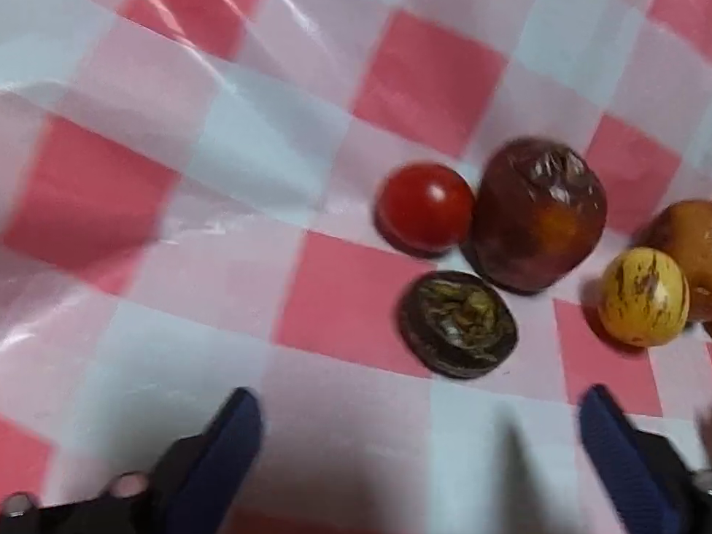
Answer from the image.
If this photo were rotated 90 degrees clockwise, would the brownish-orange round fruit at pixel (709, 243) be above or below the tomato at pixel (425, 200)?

Below.

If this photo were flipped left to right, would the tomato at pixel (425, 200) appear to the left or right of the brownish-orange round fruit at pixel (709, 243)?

Right.

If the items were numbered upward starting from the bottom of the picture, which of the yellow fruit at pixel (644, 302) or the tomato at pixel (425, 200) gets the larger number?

The tomato.

